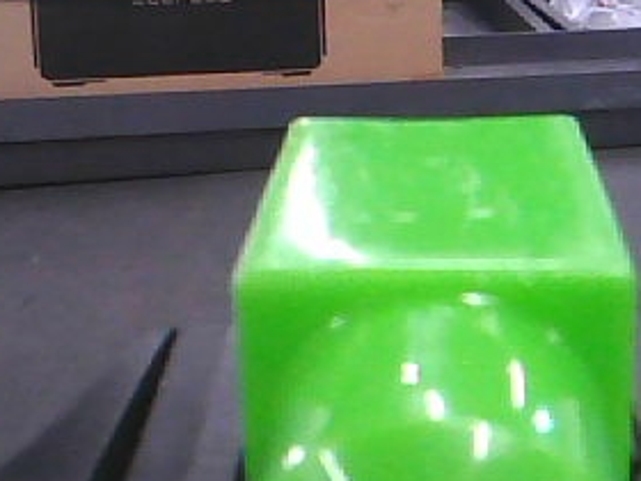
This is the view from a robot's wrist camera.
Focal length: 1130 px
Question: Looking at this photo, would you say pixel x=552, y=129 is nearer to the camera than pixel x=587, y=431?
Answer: No.

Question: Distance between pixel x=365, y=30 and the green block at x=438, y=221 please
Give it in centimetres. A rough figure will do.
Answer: 90 centimeters.

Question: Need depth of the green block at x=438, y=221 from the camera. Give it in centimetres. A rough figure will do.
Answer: 9 centimeters.

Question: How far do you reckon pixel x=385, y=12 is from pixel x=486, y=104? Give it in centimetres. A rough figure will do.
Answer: 12 centimeters.

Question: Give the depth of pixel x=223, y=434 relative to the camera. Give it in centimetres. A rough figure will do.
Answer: 9 centimeters.

